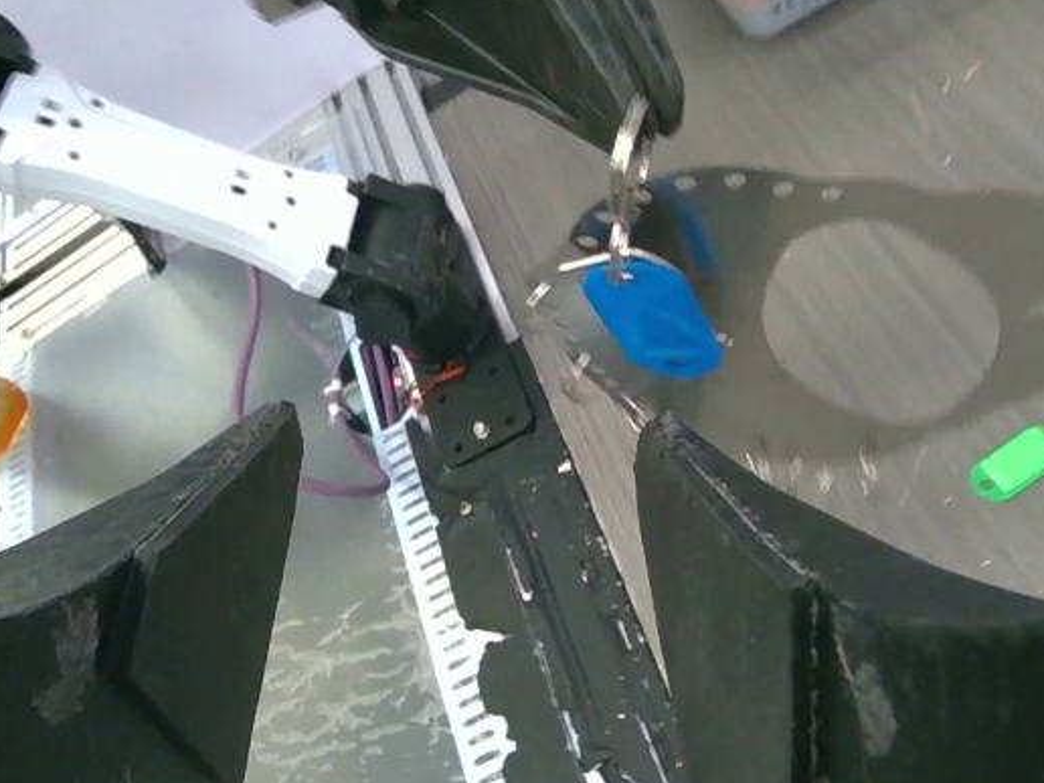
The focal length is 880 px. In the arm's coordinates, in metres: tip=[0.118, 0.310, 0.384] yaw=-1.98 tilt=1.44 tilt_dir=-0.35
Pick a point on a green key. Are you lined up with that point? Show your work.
Green key: pixel (1030, 456)
Where the gripper would land, going straight down: (799, 710)
Gap right in the image ~ 0.134 m
Gap up in the image ~ 0.107 m
Image right, in the arm's axes = (cos(yaw), sin(yaw)) = (cos(-1.98), sin(-1.98)) = (-0.398, -0.917)
Image up, in the arm's axes = (-sin(yaw), cos(yaw)) = (0.917, -0.398)
Move = gap right * image right + gap up * image up = 0.134 * (-0.398, -0.917) + 0.107 * (0.917, -0.398) = (0.045, -0.165) m
New position = tip + move = (0.118, 0.310) + (0.045, -0.165) = (0.163, 0.145) m
Distance to move = sqrt(0.045**2 + (-0.165)**2) = 0.171 m
Lined up (within 0.02 m)? 0.171 >= 0.02, so no
